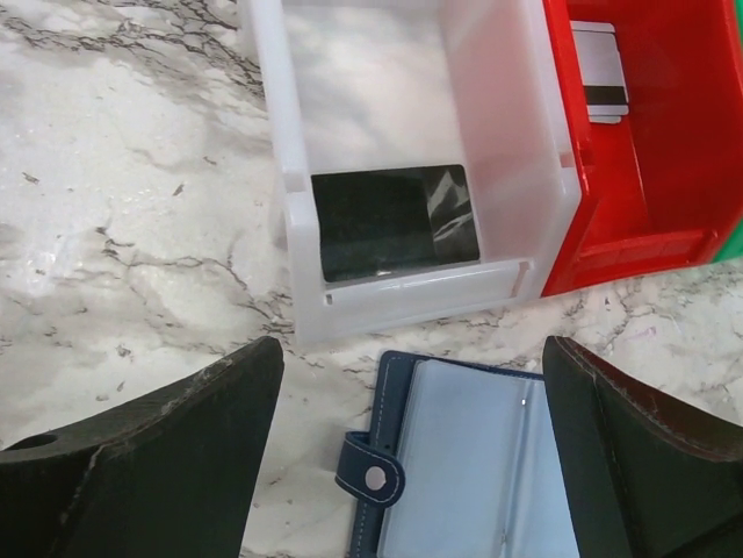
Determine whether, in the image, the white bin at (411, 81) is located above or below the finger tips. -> Above.
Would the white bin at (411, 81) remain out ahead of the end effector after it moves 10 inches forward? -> No.
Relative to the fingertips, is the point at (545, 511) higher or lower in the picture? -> Lower.
